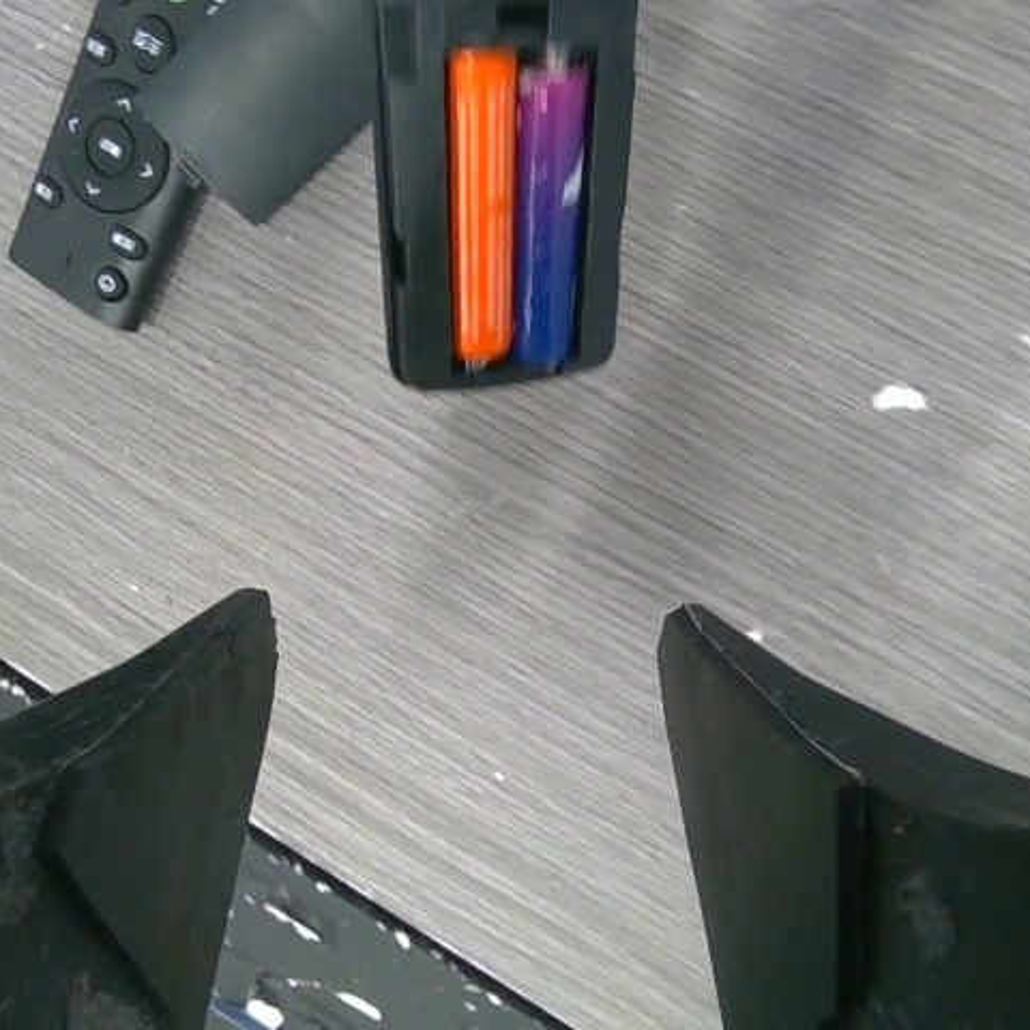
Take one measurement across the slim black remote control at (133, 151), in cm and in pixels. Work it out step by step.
True size ≈ 3.3 cm
Opposite edges: (57, 124), (187, 170)
Size in the image = √((187 − 57)² + (170 − 124)²) = 138 px
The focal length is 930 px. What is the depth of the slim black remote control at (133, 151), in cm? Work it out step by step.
Depth = focal length × true size / size in the image = 930 × 3.3 / 138 = 22.2 cm
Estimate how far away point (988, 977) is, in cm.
5.8
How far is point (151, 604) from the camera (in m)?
0.263
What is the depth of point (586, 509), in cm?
22.5
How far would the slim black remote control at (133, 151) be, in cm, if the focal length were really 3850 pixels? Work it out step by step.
Depth = focal length × true size / size in the image = 3850 × 3.3 / 138 = 92.1 cm
